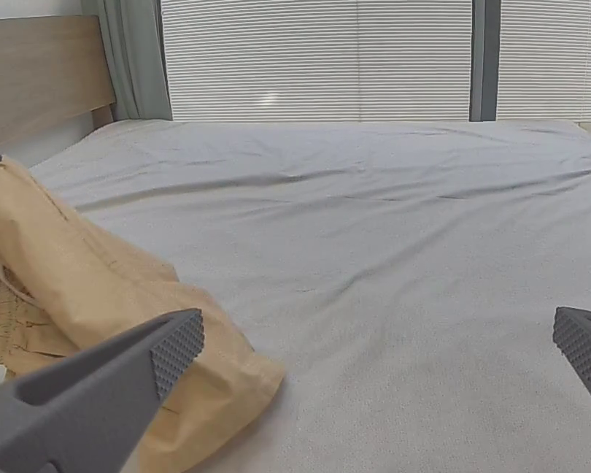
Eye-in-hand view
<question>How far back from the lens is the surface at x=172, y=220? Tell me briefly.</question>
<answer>The depth is 82.5cm.</answer>
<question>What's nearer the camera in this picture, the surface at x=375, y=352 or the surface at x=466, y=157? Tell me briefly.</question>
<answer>Looks like the surface at x=375, y=352.</answer>
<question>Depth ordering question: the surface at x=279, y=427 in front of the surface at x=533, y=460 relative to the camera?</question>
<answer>nope</answer>
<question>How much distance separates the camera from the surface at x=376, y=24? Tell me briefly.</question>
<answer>Roughly 132.1cm from the viewpoint.</answer>
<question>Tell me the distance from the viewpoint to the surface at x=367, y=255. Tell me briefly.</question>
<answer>Its depth is about 65.3cm.</answer>
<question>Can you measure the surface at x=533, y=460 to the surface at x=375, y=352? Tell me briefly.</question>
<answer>About 21.9cm, straight-line.</answer>
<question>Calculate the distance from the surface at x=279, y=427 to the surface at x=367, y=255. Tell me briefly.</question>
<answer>Around 32.9cm, point to point.</answer>
